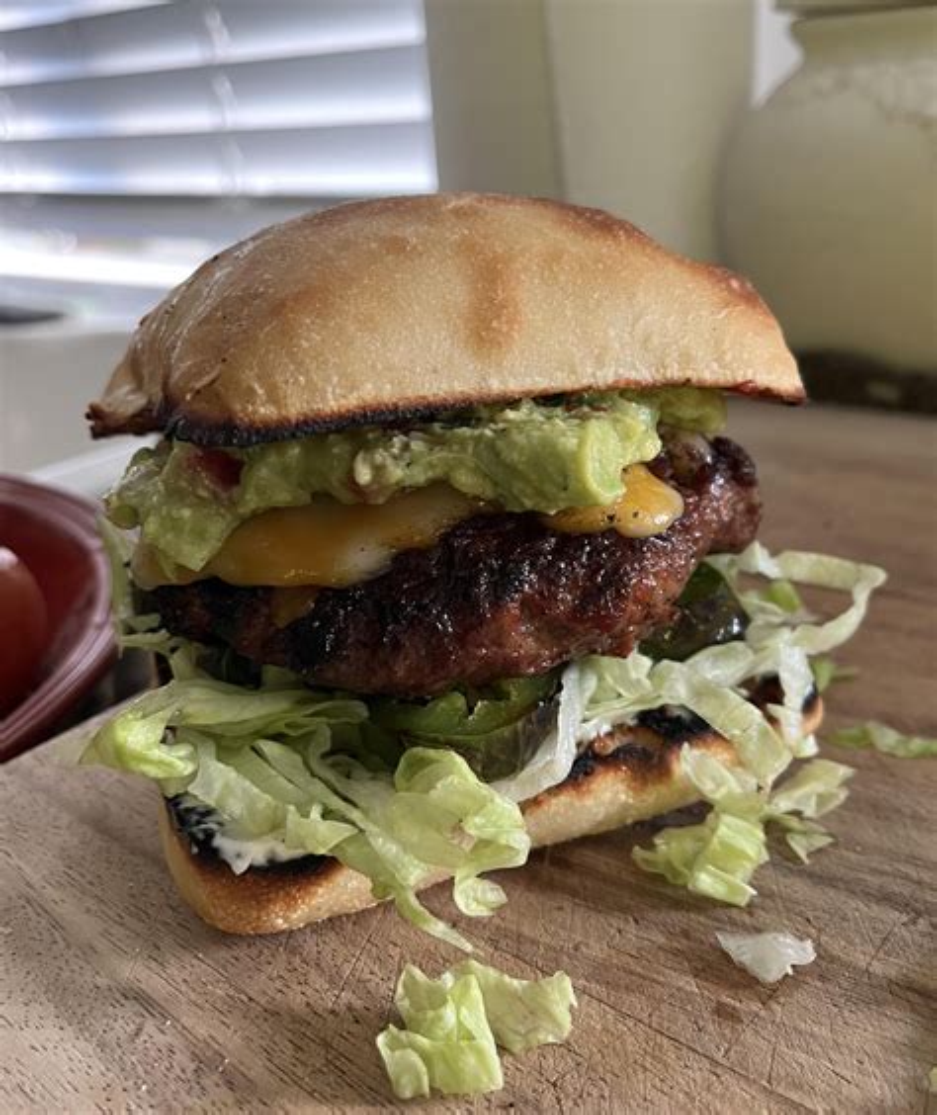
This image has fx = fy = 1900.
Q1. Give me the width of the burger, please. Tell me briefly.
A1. My estimate is 11.8 cm.

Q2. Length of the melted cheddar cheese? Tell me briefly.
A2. close to 8.6 cm

